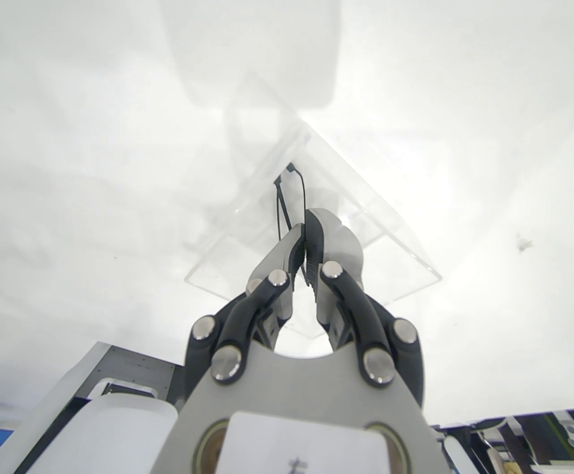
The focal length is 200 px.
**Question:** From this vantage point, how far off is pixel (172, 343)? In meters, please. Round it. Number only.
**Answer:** 0.25

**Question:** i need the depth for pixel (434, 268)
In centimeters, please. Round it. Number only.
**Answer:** 15

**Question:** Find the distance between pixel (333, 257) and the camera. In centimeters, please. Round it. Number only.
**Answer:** 9

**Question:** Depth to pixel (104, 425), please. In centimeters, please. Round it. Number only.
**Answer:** 27

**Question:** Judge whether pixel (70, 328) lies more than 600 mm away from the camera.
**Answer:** no

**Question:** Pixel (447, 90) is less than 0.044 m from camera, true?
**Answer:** no

